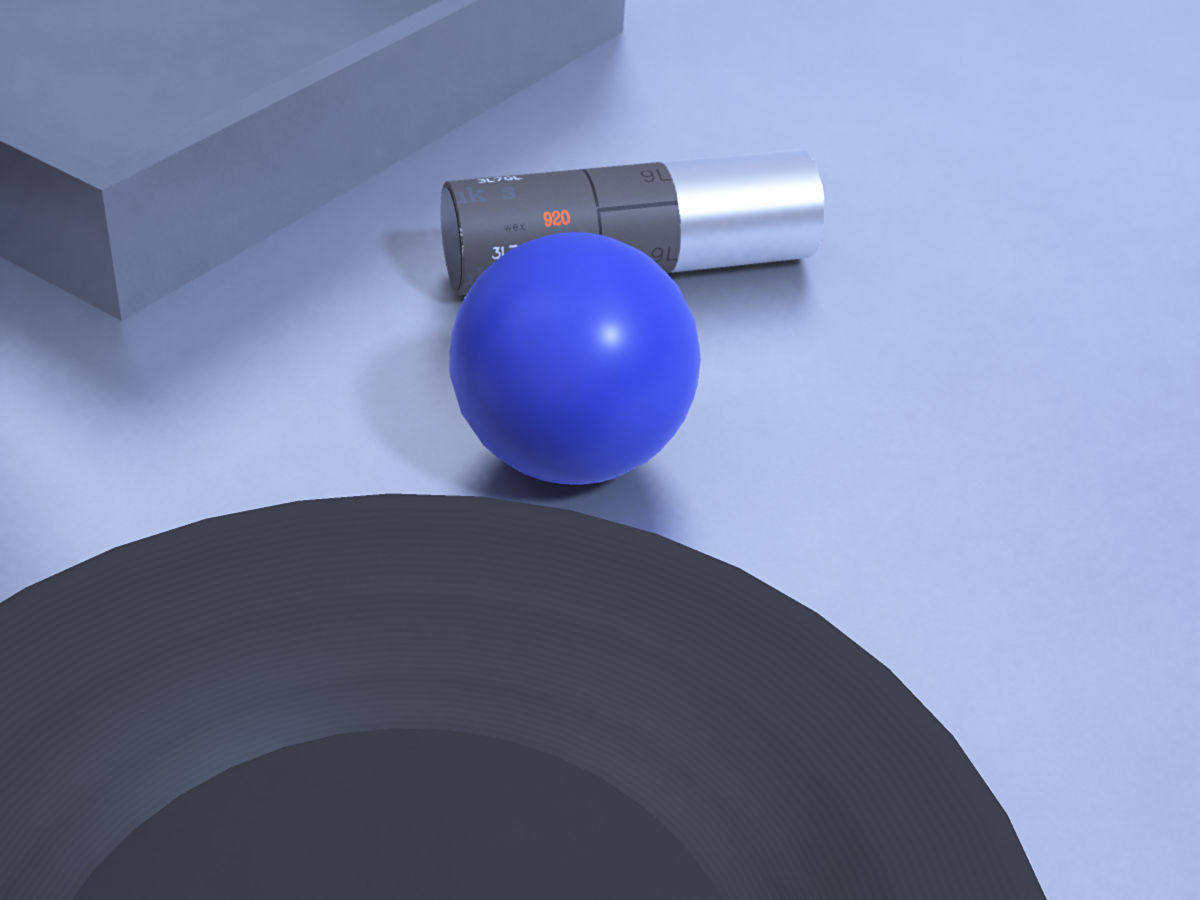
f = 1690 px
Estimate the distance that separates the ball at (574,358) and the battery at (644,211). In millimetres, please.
Just about 69 millimeters.
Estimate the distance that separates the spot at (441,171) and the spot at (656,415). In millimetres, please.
Just about 116 millimeters.
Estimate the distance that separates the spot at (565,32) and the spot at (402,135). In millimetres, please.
Just about 57 millimeters.
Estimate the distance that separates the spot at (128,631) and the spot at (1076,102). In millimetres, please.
Just about 261 millimeters.
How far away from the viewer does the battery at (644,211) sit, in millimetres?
The depth is 309 millimeters.
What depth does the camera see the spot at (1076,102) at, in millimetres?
About 391 millimeters from the camera.
